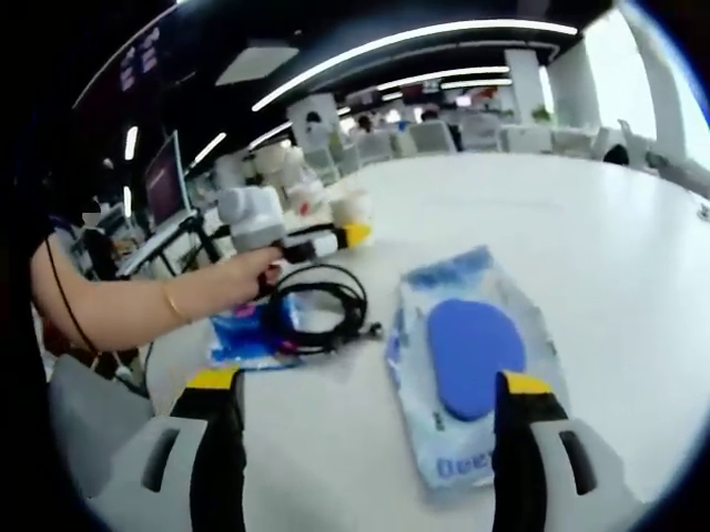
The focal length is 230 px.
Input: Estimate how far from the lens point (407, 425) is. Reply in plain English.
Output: I'd estimate 13.6 centimetres.
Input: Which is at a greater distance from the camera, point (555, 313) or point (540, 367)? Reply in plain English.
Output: I think point (555, 313).
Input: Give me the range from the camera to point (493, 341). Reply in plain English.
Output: It's about 15.5 centimetres away.
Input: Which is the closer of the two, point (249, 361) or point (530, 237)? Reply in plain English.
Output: The closer one is point (249, 361).
